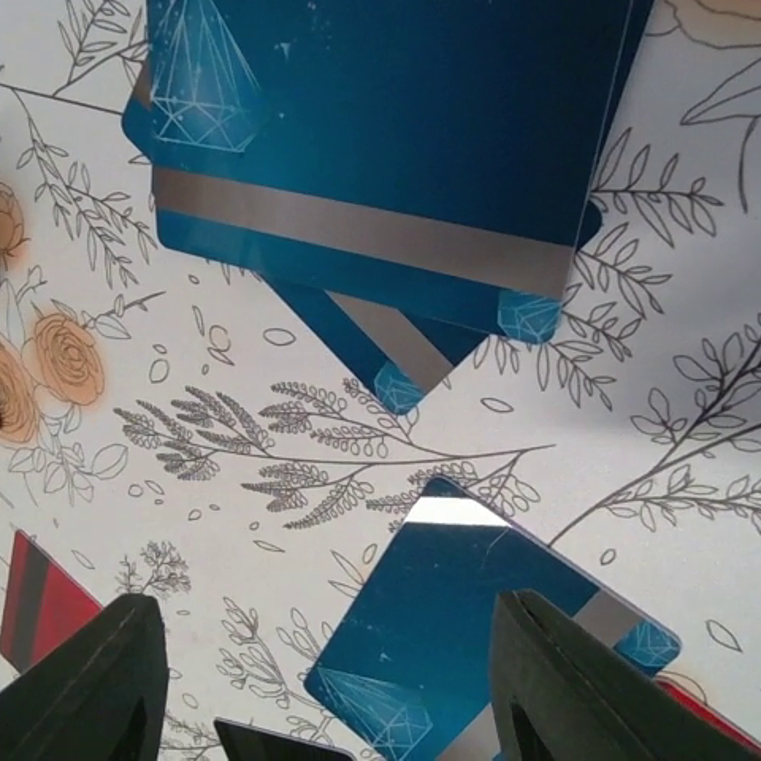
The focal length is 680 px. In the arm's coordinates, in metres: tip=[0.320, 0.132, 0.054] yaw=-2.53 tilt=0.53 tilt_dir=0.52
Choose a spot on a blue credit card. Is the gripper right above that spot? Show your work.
Blue credit card: pixel (397, 677)
Going straight down, the gripper lands at: (462, 479)
Gap right in the picture ≈ -0.013 m
Gap up in the picture ≈ -0.059 m
Picture right, in the arm's axes = (cos(yaw), sin(yaw)) = (cos(-2.53), sin(-2.53)) = (-0.819, -0.574)
Picture up, in the arm's axes = (-sin(yaw), cos(yaw)) = (0.574, -0.819)
Move = gap right × picture right + gap up × picture up = -0.013 × (-0.819, -0.574) + (-0.059) × (0.574, -0.819) = (-0.023, 0.056) m
Goal = tip + move = (0.320, 0.132) + (-0.023, 0.056) = (0.297, 0.188) m
Distance to move = √((-0.023)² + 0.056²) = 0.061 m
Lined up (within 0.02 m)? 0.061 ≥ 0.02, so no
